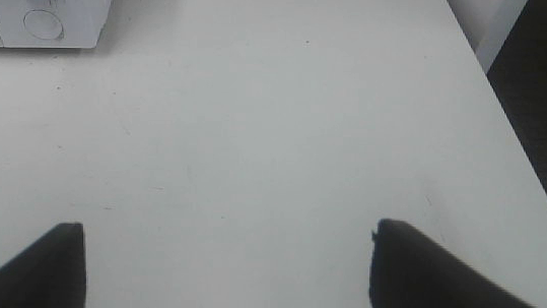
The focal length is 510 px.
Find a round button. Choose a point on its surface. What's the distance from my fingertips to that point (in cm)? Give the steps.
Where the fingertips would meet: at (230, 257), depth: about 12.0 cm
Round button: at (43, 23), depth: about 49.1 cm
Ahead = object depth - fingertip depth = 49.1 - 12.0 = 37.1 cm
Right of the fingertips: about -18.0 cm
Down from the fingertips: about -12.9 cm
Total distance = sqrt(ahead^2 + right^2 + down^2) = sqrt(37.1^2 + (-18.0)^2 + (-12.9)^2) = 43.2 cm
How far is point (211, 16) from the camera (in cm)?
57.9
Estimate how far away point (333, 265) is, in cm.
37.7
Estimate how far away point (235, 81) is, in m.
0.509
